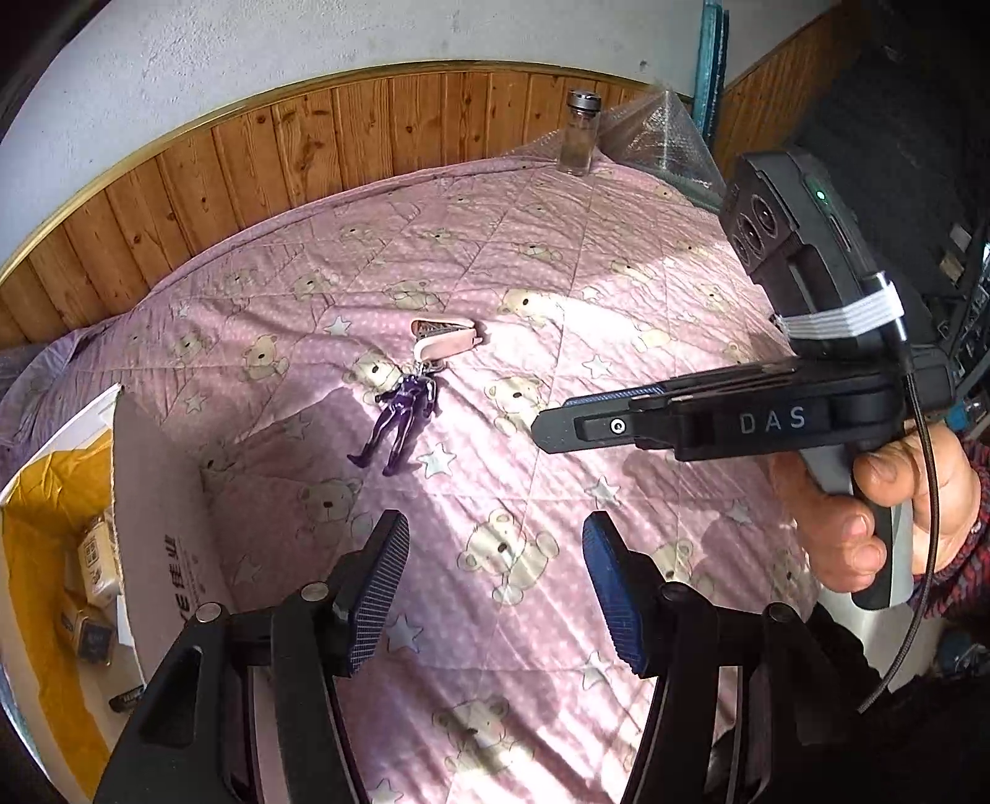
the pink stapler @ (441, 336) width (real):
2.2 inches
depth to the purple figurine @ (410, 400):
11.8 inches
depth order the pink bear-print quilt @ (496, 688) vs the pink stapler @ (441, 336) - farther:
The pink stapler
